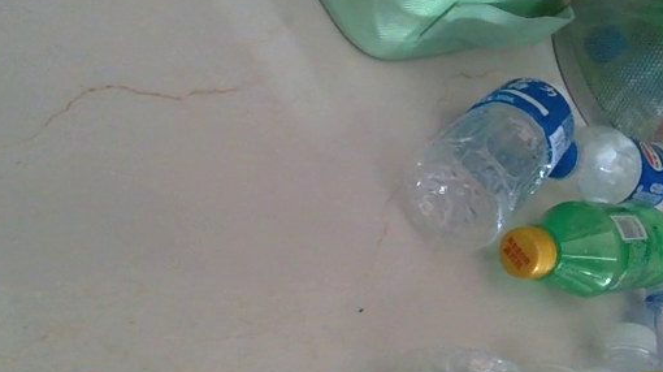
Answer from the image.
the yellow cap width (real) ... 0.03 metres
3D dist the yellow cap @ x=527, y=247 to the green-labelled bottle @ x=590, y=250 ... 0.04 metres
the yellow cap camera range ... 0.29 metres
